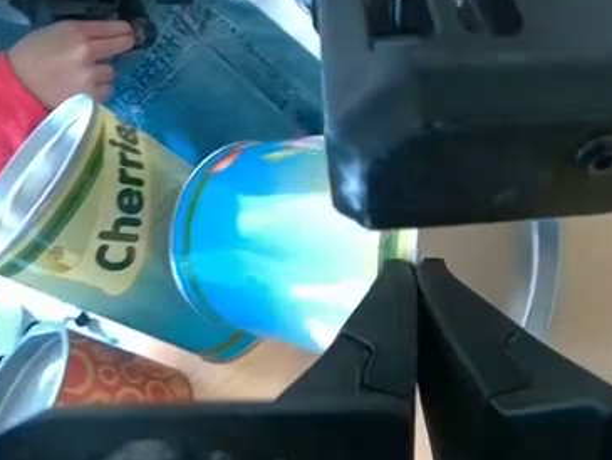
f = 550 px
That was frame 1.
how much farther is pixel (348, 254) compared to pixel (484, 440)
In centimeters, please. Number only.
4.9
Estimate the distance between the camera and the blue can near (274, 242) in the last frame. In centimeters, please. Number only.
12.7
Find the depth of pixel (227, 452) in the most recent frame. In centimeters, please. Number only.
3.6
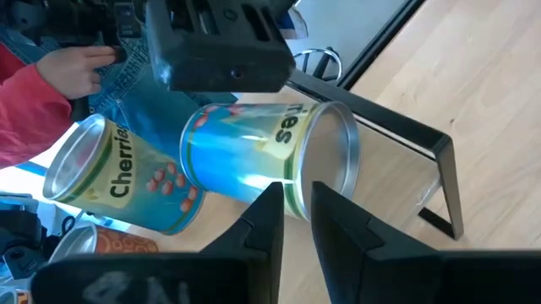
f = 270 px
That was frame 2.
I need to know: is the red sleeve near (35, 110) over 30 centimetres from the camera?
Yes.
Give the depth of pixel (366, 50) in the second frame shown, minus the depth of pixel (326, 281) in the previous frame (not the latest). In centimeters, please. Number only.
30.1
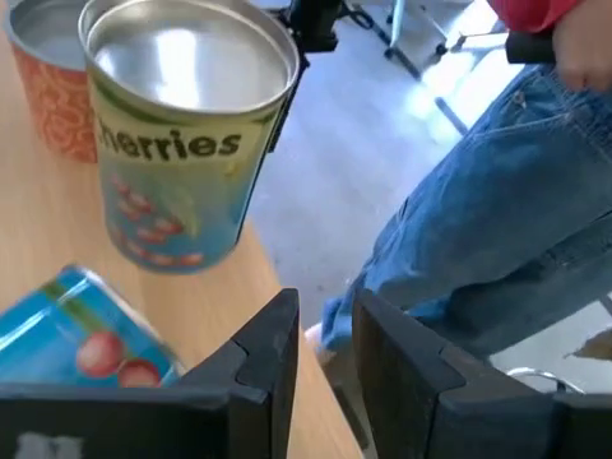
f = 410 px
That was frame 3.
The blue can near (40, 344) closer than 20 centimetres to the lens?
Yes.
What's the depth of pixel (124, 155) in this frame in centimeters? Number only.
12.9
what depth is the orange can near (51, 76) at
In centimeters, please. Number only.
16.3
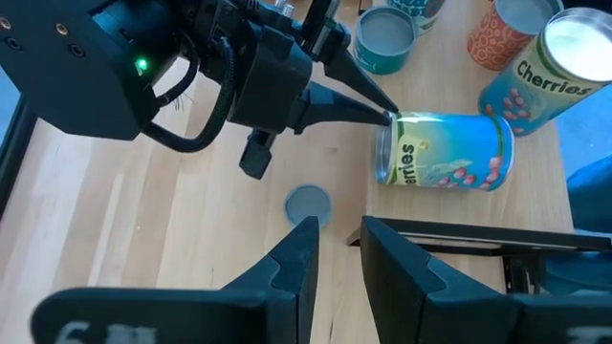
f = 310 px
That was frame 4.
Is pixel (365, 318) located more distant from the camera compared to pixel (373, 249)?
Yes.
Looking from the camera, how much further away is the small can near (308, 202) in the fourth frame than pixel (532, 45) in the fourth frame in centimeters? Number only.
17.0
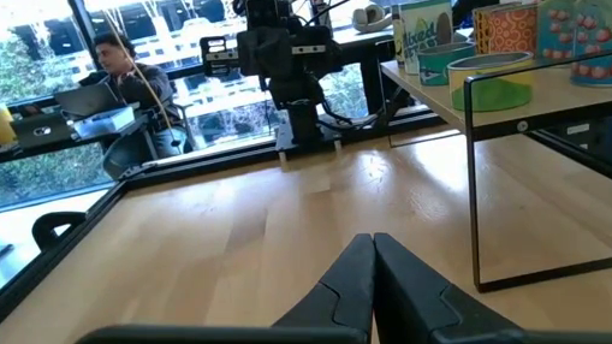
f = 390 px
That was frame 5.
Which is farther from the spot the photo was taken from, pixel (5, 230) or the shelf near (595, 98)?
pixel (5, 230)
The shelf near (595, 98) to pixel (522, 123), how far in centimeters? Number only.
6.6
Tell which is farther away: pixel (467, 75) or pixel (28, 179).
pixel (28, 179)
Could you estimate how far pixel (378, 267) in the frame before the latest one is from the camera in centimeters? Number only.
8.4
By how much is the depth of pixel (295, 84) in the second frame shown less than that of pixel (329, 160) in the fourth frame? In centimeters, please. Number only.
29.0
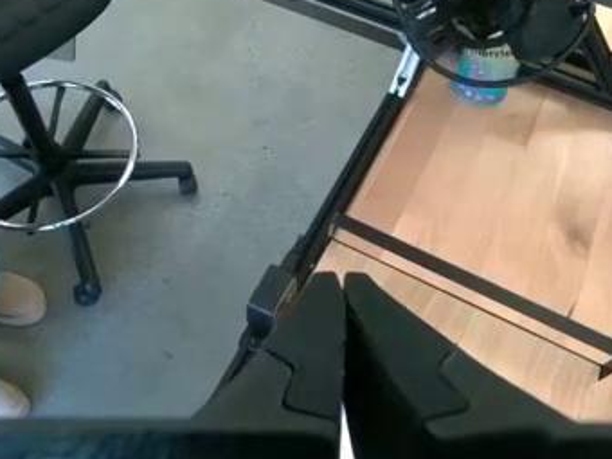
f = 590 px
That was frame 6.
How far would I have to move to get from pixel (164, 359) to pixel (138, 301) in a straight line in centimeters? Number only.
15.5
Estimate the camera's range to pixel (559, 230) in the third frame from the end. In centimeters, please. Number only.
29.1
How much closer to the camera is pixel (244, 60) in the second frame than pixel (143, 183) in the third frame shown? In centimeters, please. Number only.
5.1
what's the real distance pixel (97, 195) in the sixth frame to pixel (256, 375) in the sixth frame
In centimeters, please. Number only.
148.6
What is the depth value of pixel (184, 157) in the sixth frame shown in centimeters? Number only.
154.7
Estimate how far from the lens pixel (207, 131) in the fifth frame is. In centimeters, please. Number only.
337.1
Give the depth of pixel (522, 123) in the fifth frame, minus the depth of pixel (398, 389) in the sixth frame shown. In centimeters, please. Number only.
20.4
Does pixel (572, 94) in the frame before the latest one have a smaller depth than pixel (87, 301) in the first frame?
No.
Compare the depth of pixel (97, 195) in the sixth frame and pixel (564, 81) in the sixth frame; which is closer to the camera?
pixel (564, 81) in the sixth frame
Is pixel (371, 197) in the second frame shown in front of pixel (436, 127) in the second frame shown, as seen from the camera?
Yes.
